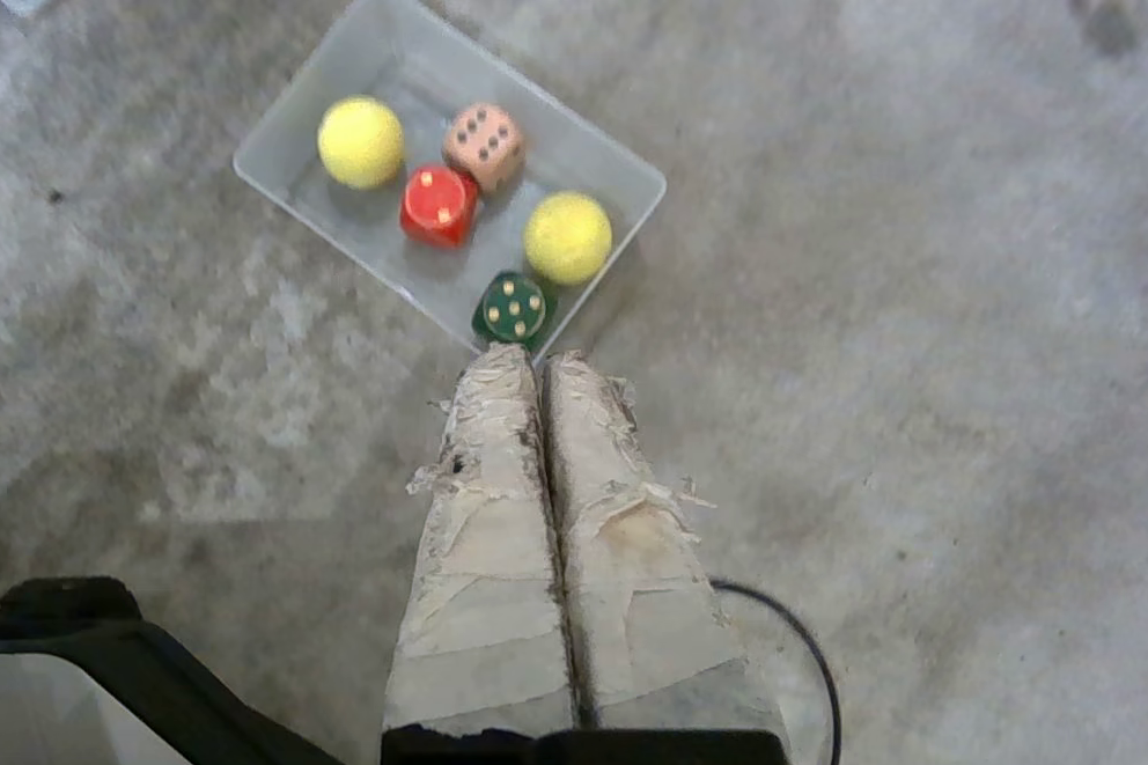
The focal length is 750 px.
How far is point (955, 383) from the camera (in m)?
0.570
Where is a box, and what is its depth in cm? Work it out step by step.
Pixel: (389, 58)
Edge pixels: (376, 278), (523, 76)
Size in the image = sqrt((523 - 376)**2 + (278 - 76)**2) = 250 px
True size ~ 18.7 cm
Distance from the camera = focal length * true size / size in the image = 750 * 18.7 / 250 = 56.1 cm
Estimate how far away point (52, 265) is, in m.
0.616
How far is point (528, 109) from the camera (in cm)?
55.2
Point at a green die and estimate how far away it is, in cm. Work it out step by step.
Pixel: (515, 309)
Edge pixels: (481, 297), (545, 324)
Size in the image = sqrt((545 - 481)**2 + (324 - 297)**2) = 69 px
True size ~ 5.0 cm
Distance from the camera = focal length * true size / size in the image = 750 * 5.0 / 69 = 54.3 cm
